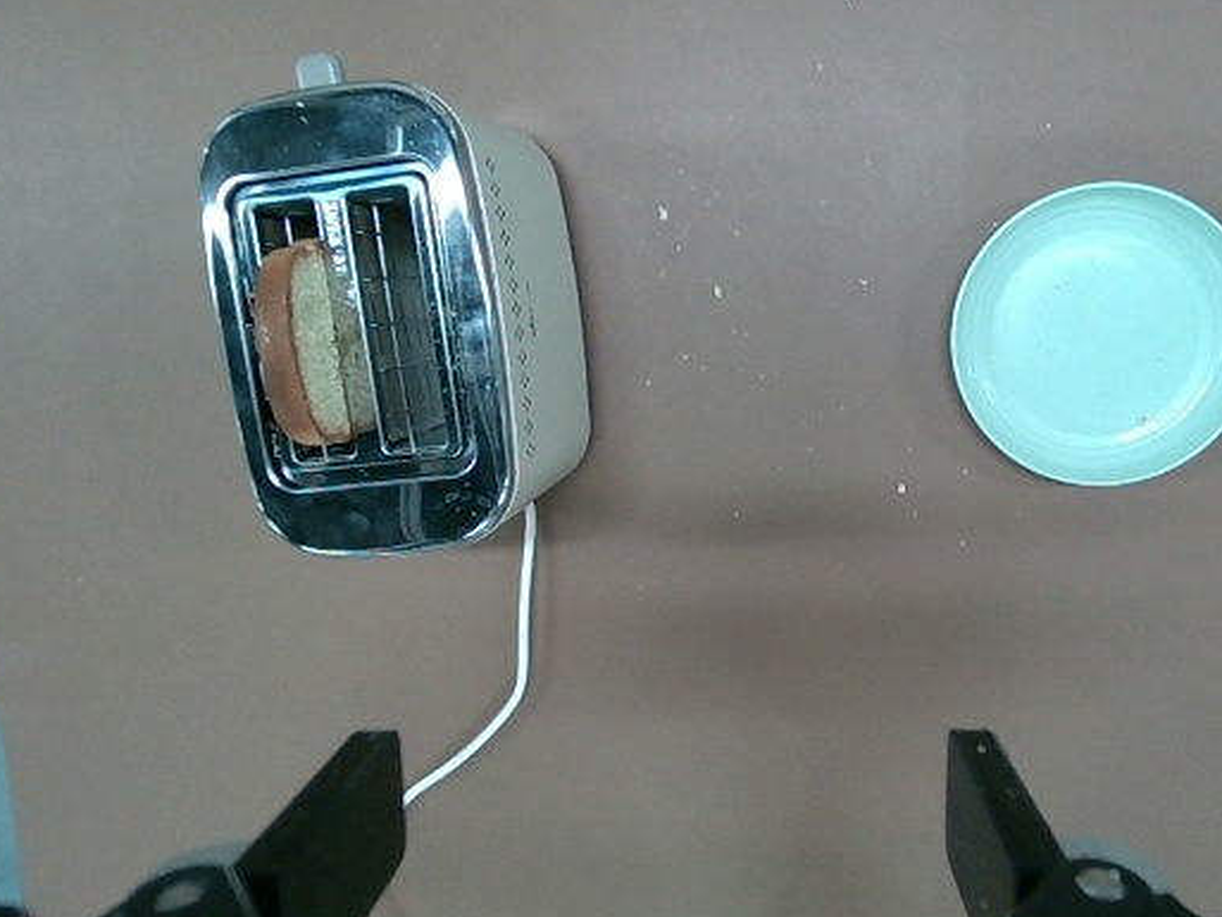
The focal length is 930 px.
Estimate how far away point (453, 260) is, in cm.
47.1
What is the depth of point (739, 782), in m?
0.691
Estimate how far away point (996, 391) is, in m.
0.622
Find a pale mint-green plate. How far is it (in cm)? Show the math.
Pixel: (1106, 320)
Endpoints: (1106, 182), (1106, 484)
Size in the image = 484 - 182 = 302 px
Real size ≈ 19.9 cm
Distance from the camera = focal length * real size / size in the image = 930 * 19.9 / 302 = 61.3 cm
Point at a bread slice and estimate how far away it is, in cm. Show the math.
Pixel: (308, 332)
Endpoints: (291, 244), (329, 443)
Size in the image = sqrt((329 - 291)^2 + (443 - 244)^2) = 203 px
Real size ≈ 10.0 cm
Distance from the camera = focal length * real size / size in the image = 930 * 10.0 / 203 = 45.8 cm
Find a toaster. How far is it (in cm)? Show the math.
Pixel: (434, 210)
Endpoints: (363, 81), (433, 545)
Size in the image = sqrt((433 - 363)^2 + (545 - 81)^2) = 469 px
Real size ≈ 24.2 cm
Distance from the camera = focal length * real size / size in the image = 930 * 24.2 / 469 = 48.0 cm
